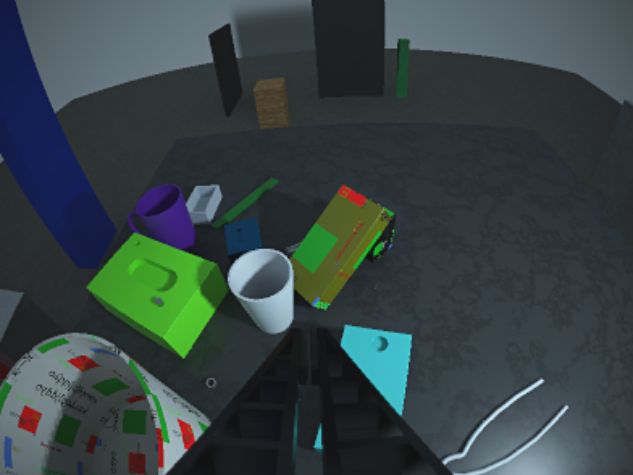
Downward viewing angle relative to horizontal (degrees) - 47 degrees
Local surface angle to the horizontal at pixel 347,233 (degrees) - 33 degrees
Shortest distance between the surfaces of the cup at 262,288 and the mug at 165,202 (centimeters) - 16.7 centimetres
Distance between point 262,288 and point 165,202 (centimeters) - 25.7 centimetres
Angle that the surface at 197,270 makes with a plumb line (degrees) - 89 degrees
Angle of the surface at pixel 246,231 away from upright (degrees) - 87 degrees
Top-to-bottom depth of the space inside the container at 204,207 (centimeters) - 2.7 centimetres
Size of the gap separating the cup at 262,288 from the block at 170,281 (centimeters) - 5.2 centimetres
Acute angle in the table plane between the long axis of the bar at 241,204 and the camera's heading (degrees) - 40 degrees
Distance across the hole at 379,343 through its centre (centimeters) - 1.9 centimetres
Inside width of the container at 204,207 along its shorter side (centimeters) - 4.5 centimetres
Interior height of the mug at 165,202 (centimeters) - 9.5 centimetres
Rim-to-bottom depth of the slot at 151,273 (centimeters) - 1.4 centimetres
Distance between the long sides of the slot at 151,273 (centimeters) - 3.9 centimetres
